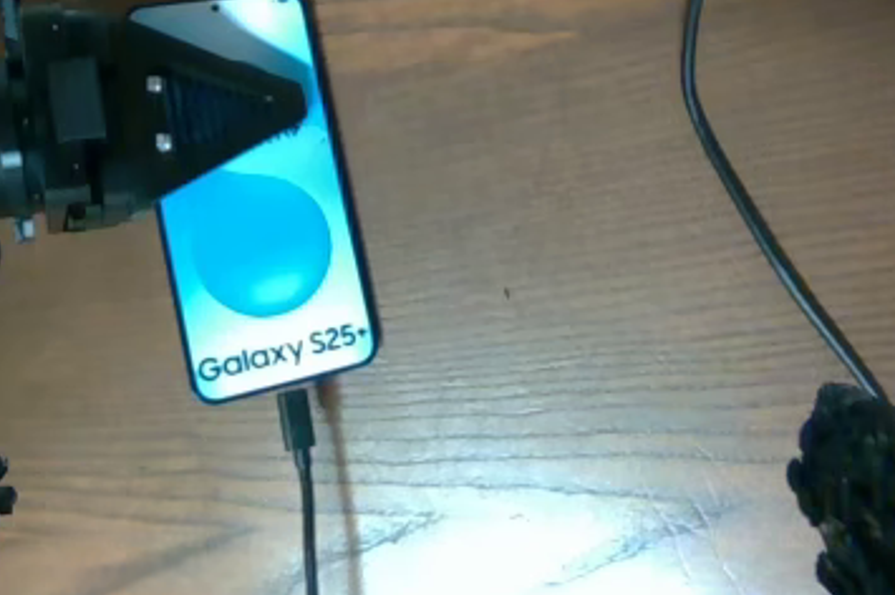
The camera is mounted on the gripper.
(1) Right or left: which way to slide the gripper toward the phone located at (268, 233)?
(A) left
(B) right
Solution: (A)
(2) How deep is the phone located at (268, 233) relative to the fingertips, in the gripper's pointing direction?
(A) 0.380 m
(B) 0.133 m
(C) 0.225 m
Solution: (C)
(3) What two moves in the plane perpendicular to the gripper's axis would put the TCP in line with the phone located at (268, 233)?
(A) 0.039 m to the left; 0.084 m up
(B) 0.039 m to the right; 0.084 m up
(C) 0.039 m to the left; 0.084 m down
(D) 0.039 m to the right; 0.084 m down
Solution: (C)
